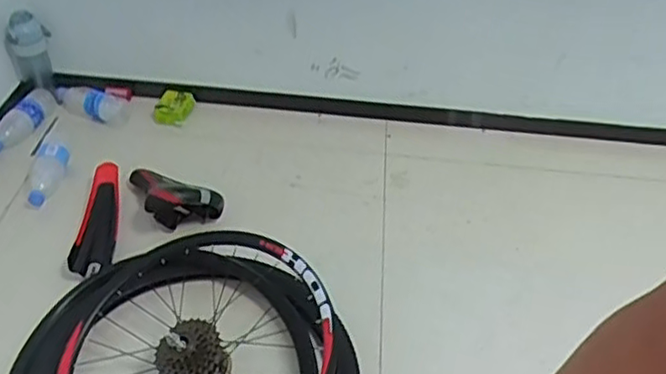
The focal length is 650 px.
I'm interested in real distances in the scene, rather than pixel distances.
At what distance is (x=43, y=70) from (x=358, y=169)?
78.1 cm

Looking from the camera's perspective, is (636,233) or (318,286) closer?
(318,286)

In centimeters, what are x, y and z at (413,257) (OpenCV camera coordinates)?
(16.1, 14.3, 130.2)

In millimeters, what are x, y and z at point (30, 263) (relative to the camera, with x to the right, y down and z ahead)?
(-563, 143, 1205)

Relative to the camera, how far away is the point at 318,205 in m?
1.412

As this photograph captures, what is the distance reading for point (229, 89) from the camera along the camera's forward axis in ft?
4.626

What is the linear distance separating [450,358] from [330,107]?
57.5 centimetres

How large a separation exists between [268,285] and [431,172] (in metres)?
0.508

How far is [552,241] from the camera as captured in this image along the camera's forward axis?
4.848ft

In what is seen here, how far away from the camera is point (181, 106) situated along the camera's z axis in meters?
1.523

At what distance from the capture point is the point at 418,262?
1.293 metres

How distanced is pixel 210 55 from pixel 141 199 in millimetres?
413

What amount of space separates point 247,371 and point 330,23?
677 millimetres

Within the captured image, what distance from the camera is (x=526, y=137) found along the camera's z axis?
155.9 cm

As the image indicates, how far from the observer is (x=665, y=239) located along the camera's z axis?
59.85 inches

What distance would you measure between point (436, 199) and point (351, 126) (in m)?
0.252

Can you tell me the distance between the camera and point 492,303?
1.278 m

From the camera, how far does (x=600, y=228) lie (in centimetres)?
150.2

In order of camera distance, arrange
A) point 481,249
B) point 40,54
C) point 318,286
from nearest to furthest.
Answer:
point 318,286, point 481,249, point 40,54

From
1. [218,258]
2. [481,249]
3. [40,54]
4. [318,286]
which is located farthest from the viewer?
[40,54]

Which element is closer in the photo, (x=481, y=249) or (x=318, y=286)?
(x=318, y=286)

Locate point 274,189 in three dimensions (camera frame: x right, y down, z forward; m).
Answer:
(-0.132, 0.005, 1.461)
